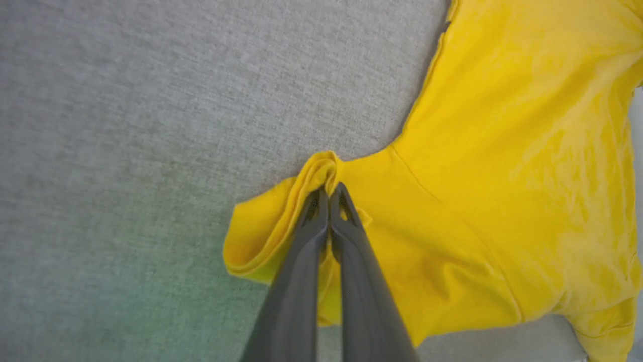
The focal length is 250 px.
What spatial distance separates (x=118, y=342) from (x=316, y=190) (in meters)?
0.089

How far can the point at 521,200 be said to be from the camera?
15.5 cm

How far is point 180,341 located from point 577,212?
0.262 meters

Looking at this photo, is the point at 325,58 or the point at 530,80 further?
the point at 530,80

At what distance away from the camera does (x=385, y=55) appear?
11.5 cm

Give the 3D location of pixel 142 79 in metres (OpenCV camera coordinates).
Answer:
(-0.060, -0.031, 0.079)

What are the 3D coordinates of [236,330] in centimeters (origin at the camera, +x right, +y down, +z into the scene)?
(-3.4, 6.3, 9.6)

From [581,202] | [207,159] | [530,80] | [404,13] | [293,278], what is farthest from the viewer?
[581,202]

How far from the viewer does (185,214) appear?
0.281ft

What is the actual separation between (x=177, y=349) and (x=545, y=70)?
25.6 cm

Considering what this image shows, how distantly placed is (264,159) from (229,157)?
0.013 m

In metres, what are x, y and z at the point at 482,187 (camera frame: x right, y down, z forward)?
(0.094, 0.009, 0.142)

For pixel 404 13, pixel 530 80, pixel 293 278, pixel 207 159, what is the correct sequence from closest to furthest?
pixel 293 278 → pixel 207 159 → pixel 404 13 → pixel 530 80

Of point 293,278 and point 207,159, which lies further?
point 207,159

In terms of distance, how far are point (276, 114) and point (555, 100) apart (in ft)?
0.635

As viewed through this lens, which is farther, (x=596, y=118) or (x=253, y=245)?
(x=596, y=118)

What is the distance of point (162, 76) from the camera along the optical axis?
0.081m

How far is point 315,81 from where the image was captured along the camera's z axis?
102mm

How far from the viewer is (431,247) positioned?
0.121m

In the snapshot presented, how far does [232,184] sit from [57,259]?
0.194 ft

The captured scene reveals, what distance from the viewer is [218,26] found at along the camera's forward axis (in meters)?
0.088

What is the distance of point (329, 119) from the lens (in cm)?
10.4

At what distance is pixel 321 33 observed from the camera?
10.3 cm
